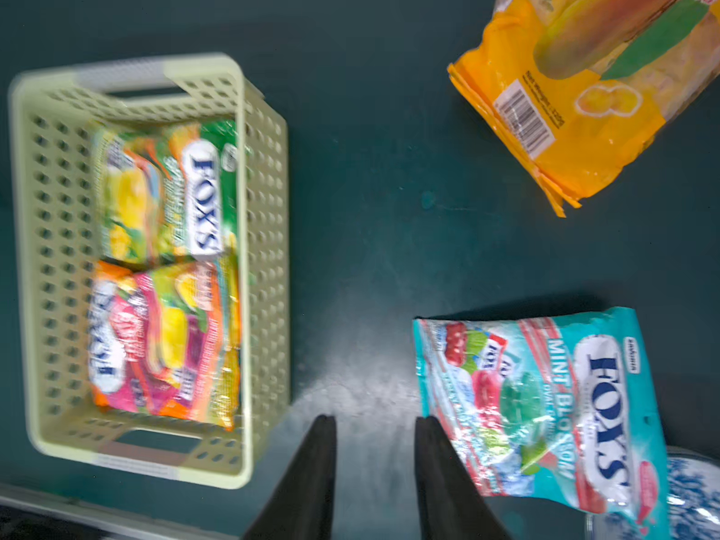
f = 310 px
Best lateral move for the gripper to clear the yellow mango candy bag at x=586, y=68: left.
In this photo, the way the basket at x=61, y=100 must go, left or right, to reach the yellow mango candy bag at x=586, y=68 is right.
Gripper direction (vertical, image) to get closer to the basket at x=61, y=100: up.
